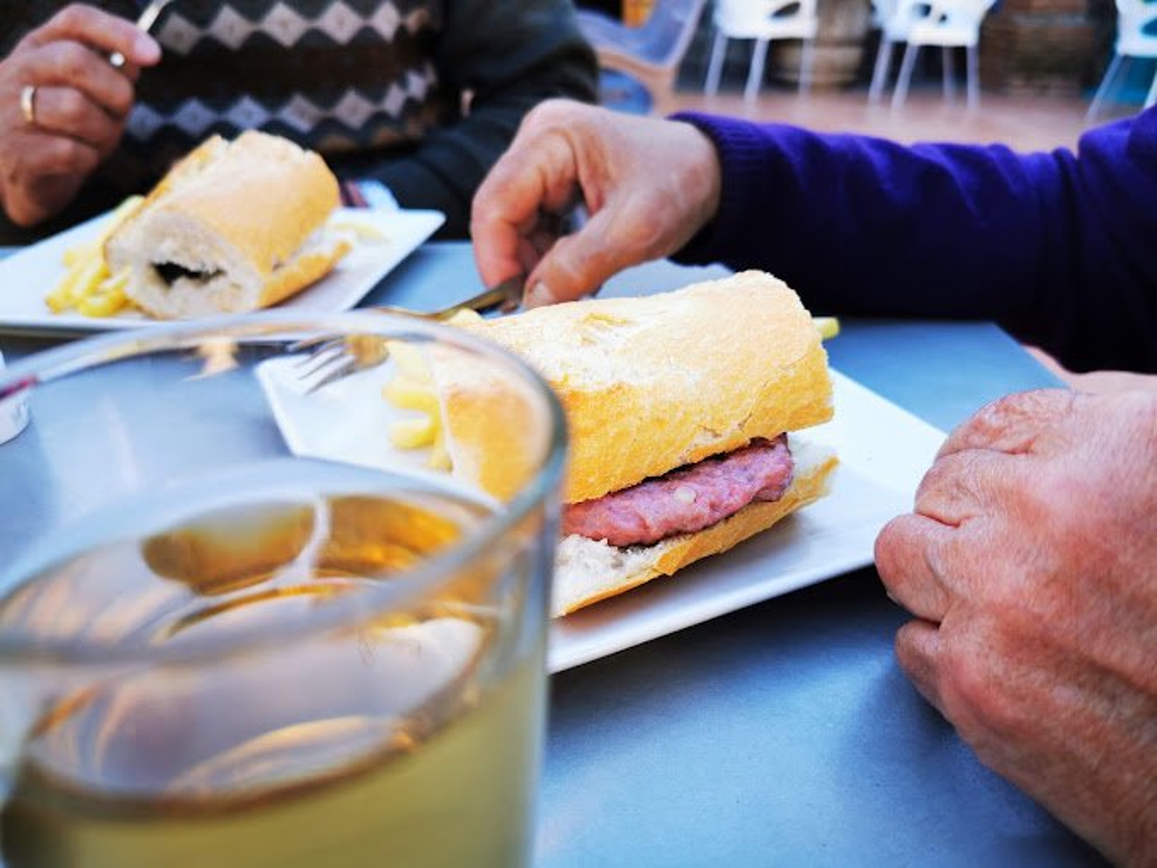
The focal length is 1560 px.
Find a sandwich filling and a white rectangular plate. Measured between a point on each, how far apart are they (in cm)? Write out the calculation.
Sandwich filling: pixel (686, 496), depth ≈ 69.3 cm
White rectangular plate: pixel (703, 584), depth ≈ 67.1 cm
Gap across the image ≈ 3.8 cm
Depth gap = 69.3 - 67.1 = 2.2 cm
Distance = sqrt(gap across the image^2 + depth gap^2) = sqrt(3.8^2 + 2.2^2) = 4.4 cm
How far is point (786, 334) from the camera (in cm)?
75.2
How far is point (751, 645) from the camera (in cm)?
64.2
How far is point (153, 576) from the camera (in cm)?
47.1
